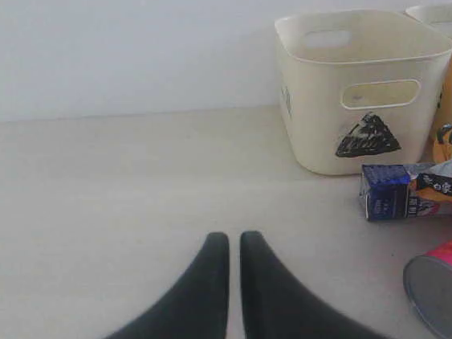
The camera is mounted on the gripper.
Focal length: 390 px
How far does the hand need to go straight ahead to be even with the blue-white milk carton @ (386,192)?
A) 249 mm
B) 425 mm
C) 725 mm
A) 249 mm

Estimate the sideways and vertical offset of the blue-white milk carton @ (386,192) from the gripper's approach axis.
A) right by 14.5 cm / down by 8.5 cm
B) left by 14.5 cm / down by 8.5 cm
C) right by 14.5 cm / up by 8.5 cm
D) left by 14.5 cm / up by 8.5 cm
A) right by 14.5 cm / down by 8.5 cm

